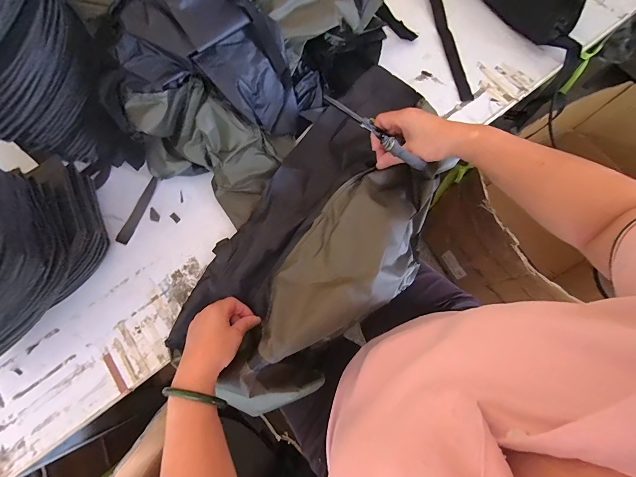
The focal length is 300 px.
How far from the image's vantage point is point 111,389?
16.99 inches

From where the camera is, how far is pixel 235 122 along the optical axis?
0.445 m

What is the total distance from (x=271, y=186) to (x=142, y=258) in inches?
9.42

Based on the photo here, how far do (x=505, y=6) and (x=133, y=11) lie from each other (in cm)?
64.9

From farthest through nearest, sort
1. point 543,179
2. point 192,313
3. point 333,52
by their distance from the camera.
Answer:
point 333,52
point 192,313
point 543,179

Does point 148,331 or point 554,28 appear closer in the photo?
point 148,331

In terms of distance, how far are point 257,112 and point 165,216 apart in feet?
0.758

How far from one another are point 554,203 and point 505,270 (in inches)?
19.67

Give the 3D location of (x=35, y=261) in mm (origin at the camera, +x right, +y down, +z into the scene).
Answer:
(-348, 28, 368)

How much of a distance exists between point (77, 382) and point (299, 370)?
12.68 inches

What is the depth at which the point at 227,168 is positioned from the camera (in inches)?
18.57

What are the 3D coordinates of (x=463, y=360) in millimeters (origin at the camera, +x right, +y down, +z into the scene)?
(122, 102, 250)

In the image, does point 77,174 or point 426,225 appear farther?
point 426,225

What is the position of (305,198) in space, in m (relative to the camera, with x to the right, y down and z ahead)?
(-0.020, -0.065, 0.478)

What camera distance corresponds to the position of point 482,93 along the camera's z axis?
54.5 cm

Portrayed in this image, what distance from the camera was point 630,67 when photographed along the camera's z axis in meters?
1.103

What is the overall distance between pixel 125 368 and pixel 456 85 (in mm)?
726

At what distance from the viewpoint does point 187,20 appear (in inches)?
14.49

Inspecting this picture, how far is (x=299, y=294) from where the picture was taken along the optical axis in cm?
40.5

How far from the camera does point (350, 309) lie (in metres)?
0.410

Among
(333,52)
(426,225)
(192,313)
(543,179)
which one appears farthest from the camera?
(426,225)

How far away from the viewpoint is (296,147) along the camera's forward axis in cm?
50.8

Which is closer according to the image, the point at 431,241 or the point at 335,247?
the point at 335,247
